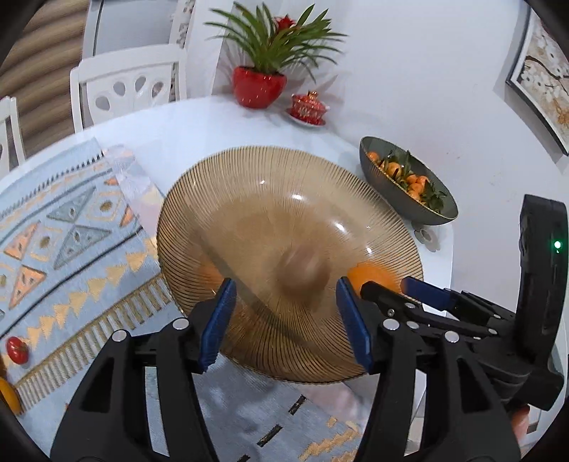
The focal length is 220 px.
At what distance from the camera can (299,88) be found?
587mm

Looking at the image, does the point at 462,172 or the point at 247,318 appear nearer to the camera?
the point at 247,318

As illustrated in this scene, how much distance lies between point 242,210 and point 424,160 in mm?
498

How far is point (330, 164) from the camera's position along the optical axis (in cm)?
29.3

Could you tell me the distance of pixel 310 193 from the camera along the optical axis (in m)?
0.298

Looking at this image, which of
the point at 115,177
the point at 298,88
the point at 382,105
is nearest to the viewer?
the point at 115,177

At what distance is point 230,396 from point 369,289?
137 mm

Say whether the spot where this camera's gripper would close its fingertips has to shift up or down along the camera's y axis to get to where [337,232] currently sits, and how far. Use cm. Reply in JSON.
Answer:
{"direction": "up", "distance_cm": 2.9}

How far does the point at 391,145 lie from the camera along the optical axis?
482 millimetres

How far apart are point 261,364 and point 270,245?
14.3 centimetres

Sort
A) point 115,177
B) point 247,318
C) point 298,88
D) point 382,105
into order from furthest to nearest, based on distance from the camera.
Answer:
point 298,88 → point 382,105 → point 115,177 → point 247,318

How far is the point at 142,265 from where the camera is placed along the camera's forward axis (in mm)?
180

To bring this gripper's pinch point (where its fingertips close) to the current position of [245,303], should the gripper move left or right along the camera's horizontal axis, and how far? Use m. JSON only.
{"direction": "left", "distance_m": 0.037}

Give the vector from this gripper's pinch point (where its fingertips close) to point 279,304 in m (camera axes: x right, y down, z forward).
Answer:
(-0.005, 0.042, 0.080)

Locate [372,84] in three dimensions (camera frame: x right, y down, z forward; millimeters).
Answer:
(233, -379, 458)

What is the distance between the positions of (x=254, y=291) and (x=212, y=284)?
4.3 cm

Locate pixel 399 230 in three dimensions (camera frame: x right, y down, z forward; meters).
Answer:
(0.146, 0.003, 0.252)

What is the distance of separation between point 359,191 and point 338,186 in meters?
0.030

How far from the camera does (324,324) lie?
20.4 cm

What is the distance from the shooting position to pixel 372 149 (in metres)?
0.454

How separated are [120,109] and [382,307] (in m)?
0.700

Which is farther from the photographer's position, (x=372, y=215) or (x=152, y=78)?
(x=152, y=78)

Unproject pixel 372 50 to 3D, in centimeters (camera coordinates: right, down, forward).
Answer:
(23.1, -46.4, 39.9)

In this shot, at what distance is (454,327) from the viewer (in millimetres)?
86

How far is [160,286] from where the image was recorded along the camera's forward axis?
0.174 metres

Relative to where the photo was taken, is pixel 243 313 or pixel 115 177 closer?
pixel 243 313

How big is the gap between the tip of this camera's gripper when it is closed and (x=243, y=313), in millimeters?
83
